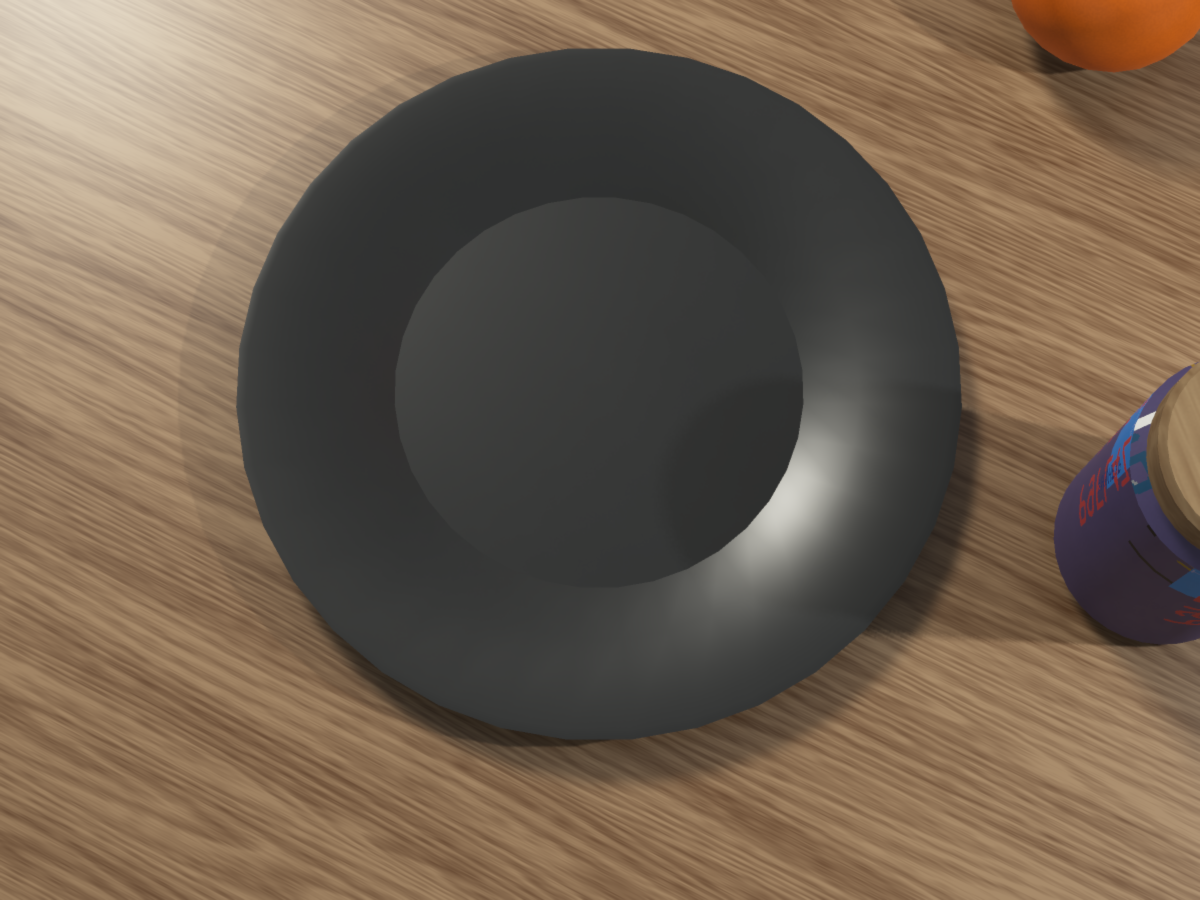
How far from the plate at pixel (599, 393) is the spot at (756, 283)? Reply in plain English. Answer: Around 6.4 cm, point to point.
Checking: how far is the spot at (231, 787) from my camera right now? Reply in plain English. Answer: Estimated at 59.6 cm.
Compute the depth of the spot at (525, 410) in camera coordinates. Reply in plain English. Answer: 62.4 cm, roughly.
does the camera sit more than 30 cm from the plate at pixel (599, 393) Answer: yes
